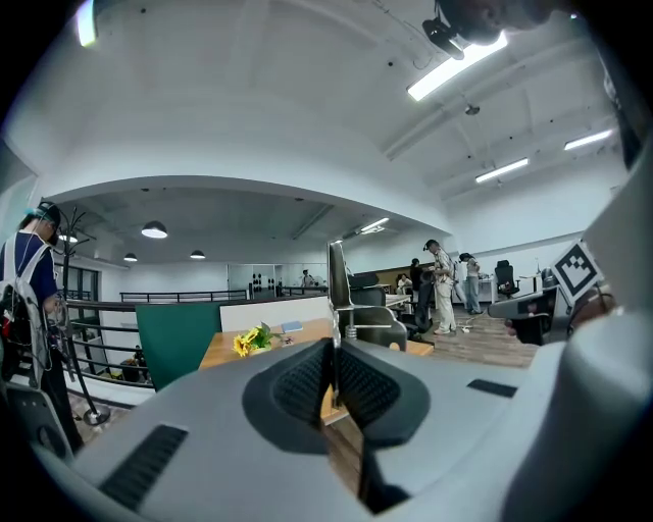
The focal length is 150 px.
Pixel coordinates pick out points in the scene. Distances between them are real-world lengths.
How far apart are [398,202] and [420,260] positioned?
283.3cm

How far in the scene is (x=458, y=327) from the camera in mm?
2167

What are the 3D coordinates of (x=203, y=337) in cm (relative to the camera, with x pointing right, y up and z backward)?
(-92.0, -57.4, -89.6)

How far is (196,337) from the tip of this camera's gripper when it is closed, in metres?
1.34

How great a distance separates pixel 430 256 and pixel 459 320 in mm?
2256

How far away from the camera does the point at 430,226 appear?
296.4 centimetres

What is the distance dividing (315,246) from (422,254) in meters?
4.10

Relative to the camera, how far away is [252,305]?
1.12 metres

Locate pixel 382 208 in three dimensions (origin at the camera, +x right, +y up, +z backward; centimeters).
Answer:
(82.5, 79.2, -215.4)

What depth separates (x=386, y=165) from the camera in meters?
2.48

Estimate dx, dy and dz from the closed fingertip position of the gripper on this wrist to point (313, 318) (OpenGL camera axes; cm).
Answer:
(-12.8, -47.8, -125.9)

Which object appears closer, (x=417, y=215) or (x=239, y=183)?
(x=239, y=183)

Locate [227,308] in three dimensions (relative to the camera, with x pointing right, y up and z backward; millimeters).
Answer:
(-752, -356, -1016)

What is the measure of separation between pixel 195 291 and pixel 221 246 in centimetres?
190.6

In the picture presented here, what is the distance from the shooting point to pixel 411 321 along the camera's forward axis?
6.380 feet

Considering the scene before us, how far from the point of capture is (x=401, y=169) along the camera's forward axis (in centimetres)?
272.6

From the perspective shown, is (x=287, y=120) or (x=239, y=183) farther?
(x=287, y=120)

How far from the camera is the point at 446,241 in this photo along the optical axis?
3.76 meters

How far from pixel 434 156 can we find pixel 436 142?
0.41 meters

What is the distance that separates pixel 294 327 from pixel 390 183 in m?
2.69

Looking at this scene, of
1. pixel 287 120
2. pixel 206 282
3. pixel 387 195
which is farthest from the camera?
pixel 206 282

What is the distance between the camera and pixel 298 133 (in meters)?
1.68

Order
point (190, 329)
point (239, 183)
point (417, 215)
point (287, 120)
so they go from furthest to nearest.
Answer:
point (417, 215)
point (287, 120)
point (239, 183)
point (190, 329)

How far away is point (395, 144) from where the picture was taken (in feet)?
7.39

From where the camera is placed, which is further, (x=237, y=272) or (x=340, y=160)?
(x=237, y=272)

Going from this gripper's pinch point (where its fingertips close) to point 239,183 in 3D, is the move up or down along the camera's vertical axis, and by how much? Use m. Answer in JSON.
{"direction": "up", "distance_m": 0.830}

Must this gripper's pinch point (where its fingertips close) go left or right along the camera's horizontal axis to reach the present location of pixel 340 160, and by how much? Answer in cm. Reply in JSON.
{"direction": "right", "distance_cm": 18.4}
